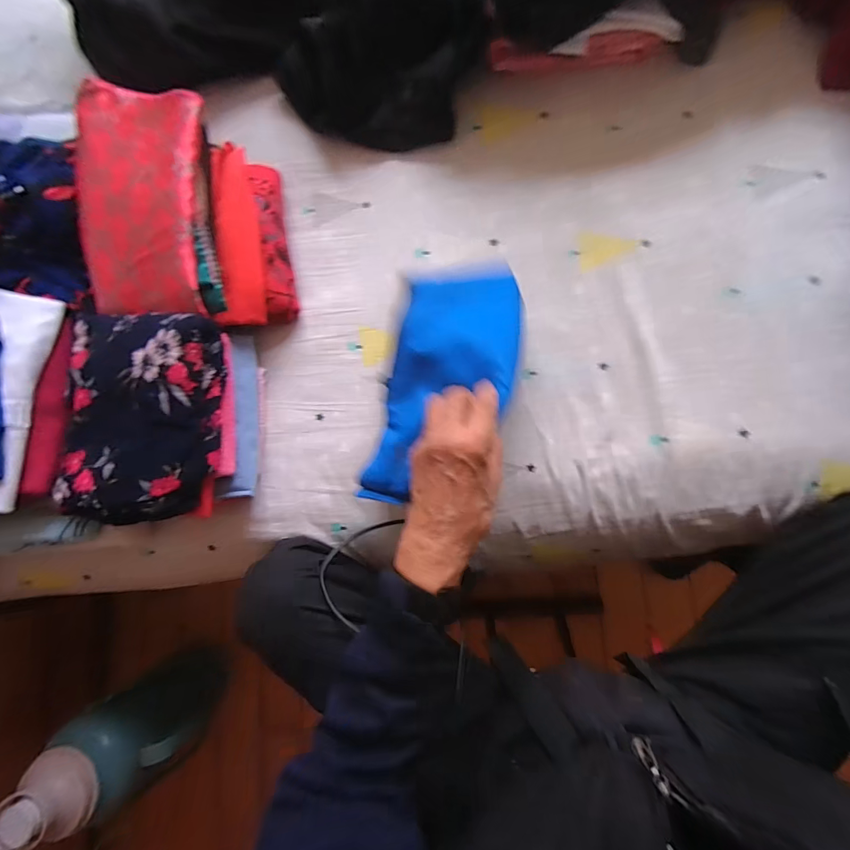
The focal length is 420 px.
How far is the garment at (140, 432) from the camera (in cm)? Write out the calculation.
Edge pixels: (139, 314), (139, 523)
True size ≈ 23.5 cm
Apparent size = 523 - 314 = 209 px
Distance = focal length * true size / apparent size = 420 * 23.5 / 209 = 47.2 cm
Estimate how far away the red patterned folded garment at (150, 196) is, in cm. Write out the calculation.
Edge pixels: (138, 91), (138, 313)
True size ≈ 25.9 cm
Apparent size = 313 - 91 = 222 px
Distance = focal length * true size / apparent size = 420 * 25.9 / 222 = 49.0 cm
